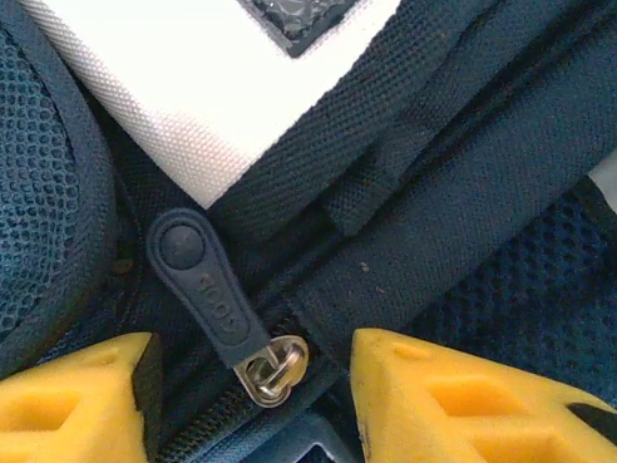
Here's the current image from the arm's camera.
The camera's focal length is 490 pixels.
Where does the zipper near (x=186, y=251) sit laterally compared with the fingertips?

12mm left.

Seen from my wrist camera, is the zipper near (x=186, y=251) above or below my line, and how far?

22mm up.

